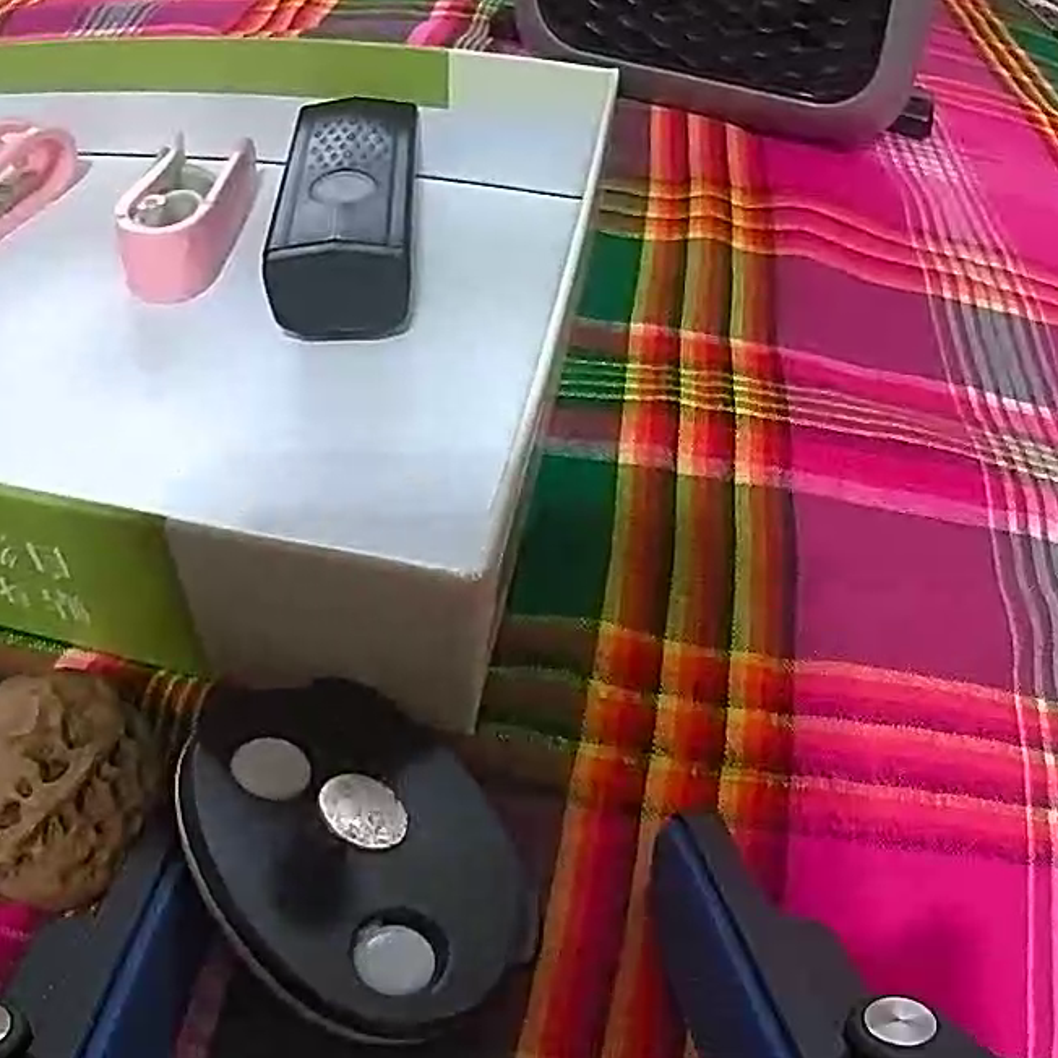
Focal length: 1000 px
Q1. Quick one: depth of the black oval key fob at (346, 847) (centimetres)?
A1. ~10 centimetres.

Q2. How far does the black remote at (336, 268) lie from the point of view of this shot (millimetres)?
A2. ~173 millimetres.

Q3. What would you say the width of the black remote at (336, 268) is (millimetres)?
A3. ~26 millimetres.

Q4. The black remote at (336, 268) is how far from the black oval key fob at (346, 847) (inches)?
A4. ~4 inches.

